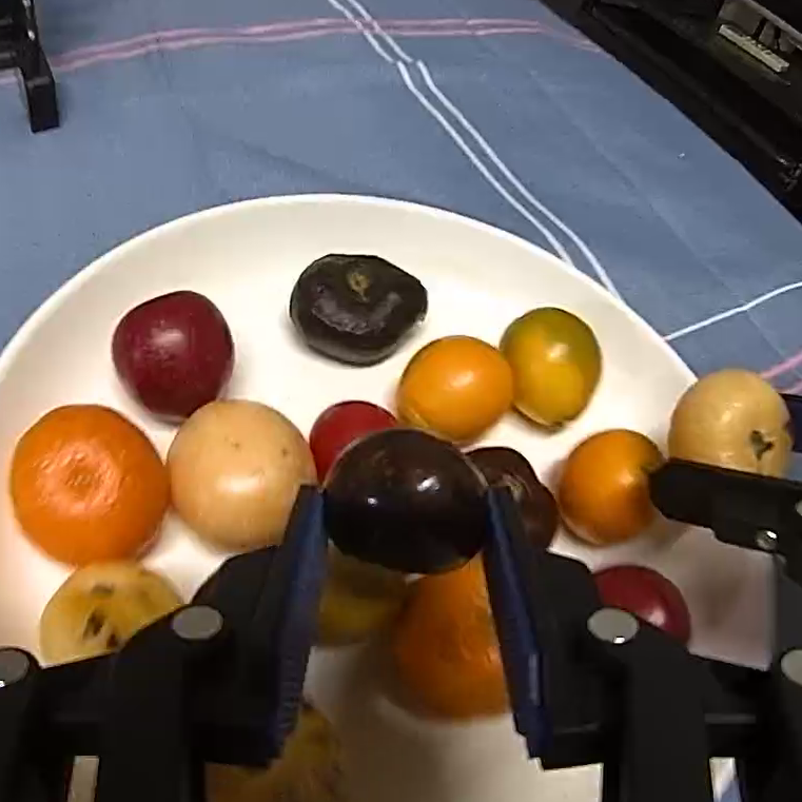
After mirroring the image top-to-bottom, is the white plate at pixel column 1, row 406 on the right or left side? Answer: left
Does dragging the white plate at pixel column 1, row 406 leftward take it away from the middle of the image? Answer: yes
